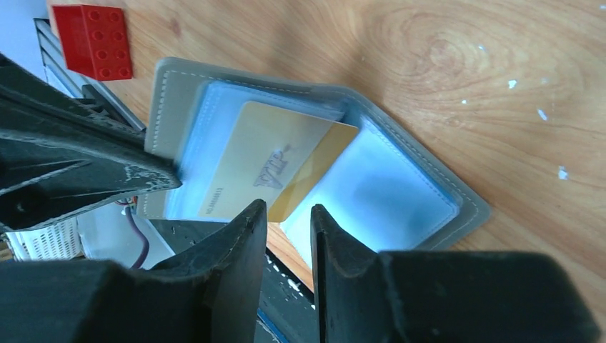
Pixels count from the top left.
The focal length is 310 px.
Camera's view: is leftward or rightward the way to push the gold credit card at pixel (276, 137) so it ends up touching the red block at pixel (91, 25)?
leftward
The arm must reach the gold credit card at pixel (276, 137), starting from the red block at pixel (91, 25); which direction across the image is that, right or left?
right
